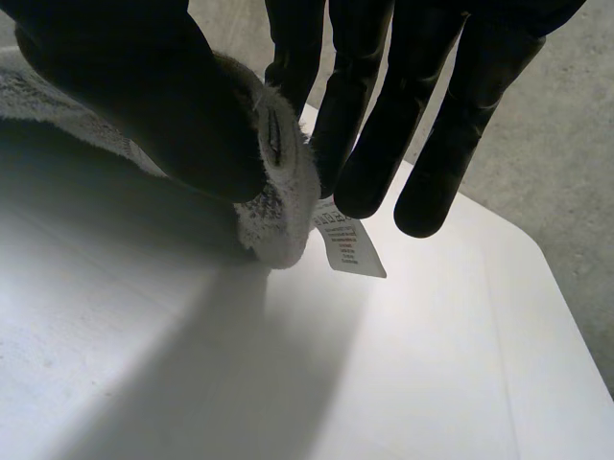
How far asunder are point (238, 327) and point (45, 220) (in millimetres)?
129

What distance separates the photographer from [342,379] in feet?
0.738

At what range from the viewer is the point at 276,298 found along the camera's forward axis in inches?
10.00

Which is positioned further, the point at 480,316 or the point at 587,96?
the point at 587,96

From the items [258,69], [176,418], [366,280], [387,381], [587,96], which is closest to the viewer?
[176,418]

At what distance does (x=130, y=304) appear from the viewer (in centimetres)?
20.2

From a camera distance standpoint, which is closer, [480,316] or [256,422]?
[256,422]

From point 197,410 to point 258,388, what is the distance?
0.034m

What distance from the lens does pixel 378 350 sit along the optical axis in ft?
0.848

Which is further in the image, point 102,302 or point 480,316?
point 480,316

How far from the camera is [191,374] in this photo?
0.186 metres

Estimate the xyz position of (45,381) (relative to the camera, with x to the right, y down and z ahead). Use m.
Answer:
(-0.107, 0.065, 0.156)

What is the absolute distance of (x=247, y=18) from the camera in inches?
25.95

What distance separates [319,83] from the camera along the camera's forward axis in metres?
0.664

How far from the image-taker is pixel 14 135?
0.865 feet

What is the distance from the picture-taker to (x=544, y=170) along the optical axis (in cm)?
60.8

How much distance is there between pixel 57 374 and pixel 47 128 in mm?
206

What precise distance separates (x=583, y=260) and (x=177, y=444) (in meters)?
0.723

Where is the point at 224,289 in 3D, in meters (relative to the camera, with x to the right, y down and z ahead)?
(-0.050, 0.040, 0.239)

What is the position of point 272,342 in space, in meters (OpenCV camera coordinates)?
(-0.018, 0.069, 0.223)

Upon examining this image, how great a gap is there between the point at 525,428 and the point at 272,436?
0.199 m

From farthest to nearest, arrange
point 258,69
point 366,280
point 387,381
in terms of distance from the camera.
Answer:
1. point 258,69
2. point 366,280
3. point 387,381

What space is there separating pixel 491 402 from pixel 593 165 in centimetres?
49.8
